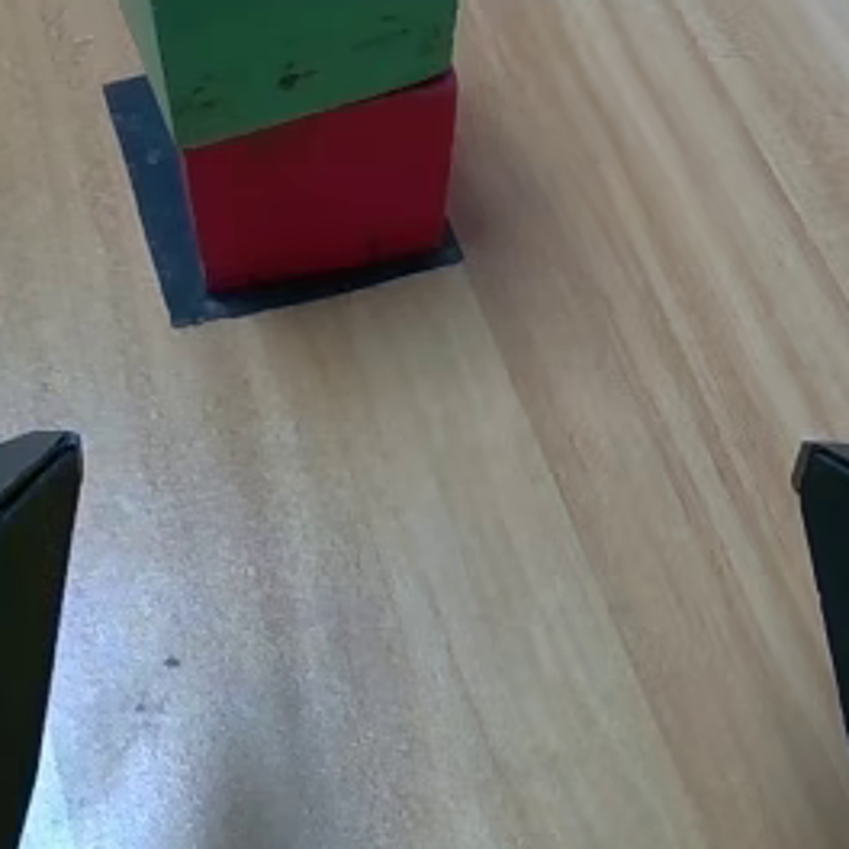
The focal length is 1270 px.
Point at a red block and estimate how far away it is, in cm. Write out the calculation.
Location: (339, 188)
Edge pixels: (195, 215), (449, 159)
Apparent size = √((449 − 195)² + (215 − 159)²) = 260 px
Real size ≈ 4.0 cm
Depth = focal length × real size / apparent size = 1270 × 4.0 / 260 = 19.5 cm
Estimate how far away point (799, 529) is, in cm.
19.0
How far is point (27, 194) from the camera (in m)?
0.221
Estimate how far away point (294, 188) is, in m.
0.191
